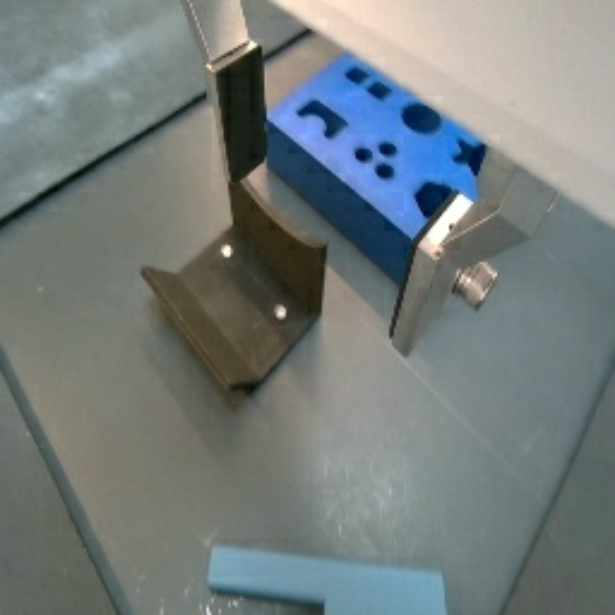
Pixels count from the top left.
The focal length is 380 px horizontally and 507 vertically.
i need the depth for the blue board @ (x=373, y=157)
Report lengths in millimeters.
About 369 millimetres
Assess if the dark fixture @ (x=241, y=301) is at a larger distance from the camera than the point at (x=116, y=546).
Yes
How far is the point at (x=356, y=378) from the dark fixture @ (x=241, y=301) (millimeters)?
About 116 millimetres
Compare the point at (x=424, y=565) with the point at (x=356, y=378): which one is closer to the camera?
The point at (x=424, y=565)
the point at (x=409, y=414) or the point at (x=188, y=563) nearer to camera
The point at (x=188, y=563)
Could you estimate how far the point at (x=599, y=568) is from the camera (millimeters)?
About 228 millimetres
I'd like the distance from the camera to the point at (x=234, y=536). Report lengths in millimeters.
About 263 millimetres
